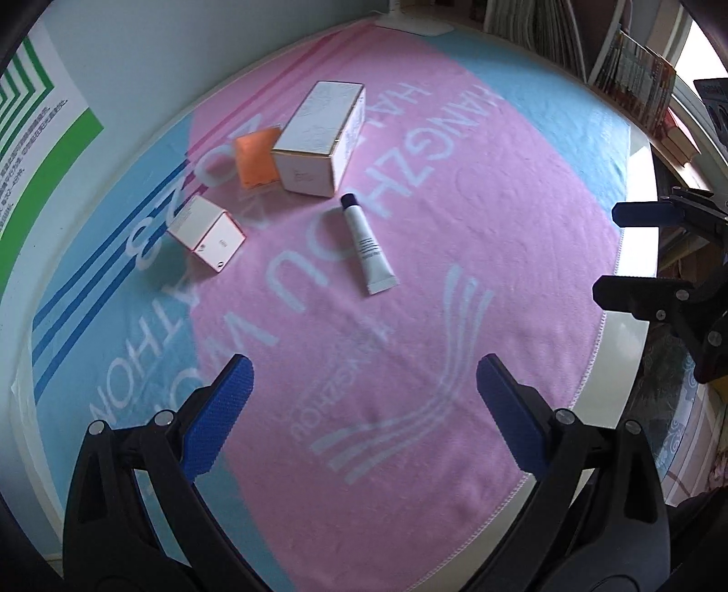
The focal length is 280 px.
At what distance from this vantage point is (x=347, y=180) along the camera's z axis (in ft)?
0.77

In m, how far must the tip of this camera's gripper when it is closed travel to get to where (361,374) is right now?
0.05

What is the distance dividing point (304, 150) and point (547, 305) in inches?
8.51

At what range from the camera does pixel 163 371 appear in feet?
0.59

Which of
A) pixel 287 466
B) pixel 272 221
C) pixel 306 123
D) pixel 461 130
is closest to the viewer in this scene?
pixel 287 466

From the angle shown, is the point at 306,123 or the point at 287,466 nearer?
the point at 287,466

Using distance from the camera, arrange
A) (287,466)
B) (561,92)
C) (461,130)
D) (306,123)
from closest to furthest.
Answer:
(287,466) → (306,123) → (461,130) → (561,92)

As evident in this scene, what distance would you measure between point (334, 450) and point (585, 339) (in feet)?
0.68

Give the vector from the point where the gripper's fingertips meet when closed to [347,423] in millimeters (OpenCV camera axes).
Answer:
(-11, 54, 36)

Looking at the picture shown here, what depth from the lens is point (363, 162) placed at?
24.0 centimetres

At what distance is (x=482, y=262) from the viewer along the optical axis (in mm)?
200

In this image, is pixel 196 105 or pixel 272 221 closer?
pixel 272 221

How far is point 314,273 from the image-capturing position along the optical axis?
0.669 feet

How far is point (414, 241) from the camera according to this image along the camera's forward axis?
20.9 centimetres

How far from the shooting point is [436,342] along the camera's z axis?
0.597 ft

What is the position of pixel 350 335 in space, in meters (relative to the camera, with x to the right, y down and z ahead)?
(-0.010, 0.034, 0.187)

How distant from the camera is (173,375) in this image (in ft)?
0.59

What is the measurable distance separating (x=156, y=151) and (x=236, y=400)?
15.47 inches

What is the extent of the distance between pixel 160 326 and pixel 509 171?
13.77 inches

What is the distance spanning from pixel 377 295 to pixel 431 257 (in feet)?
0.16

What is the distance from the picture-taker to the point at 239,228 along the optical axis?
0.673 ft

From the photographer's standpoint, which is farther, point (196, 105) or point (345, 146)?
point (196, 105)

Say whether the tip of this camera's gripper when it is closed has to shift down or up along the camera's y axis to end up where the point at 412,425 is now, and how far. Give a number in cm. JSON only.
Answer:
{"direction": "down", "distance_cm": 5.6}

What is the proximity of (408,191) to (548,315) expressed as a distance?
0.15m

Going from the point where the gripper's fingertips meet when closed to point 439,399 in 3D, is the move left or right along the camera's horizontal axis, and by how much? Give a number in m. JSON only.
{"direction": "right", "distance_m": 0.049}

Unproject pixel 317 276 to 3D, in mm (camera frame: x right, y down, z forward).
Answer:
(-35, -6, 203)

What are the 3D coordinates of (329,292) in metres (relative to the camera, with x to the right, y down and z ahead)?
(-0.025, 0.005, 0.198)
